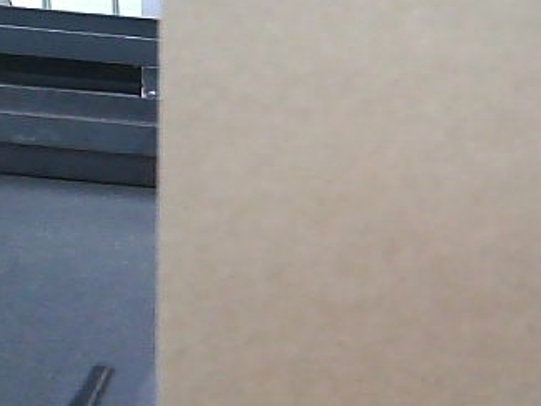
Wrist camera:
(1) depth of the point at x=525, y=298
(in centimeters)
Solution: 8.8
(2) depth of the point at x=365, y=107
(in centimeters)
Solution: 8.9
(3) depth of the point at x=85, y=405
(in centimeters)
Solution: 10.0
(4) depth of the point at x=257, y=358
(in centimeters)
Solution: 9.2
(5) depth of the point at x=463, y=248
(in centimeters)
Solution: 8.8
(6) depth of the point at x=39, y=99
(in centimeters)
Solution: 124.9
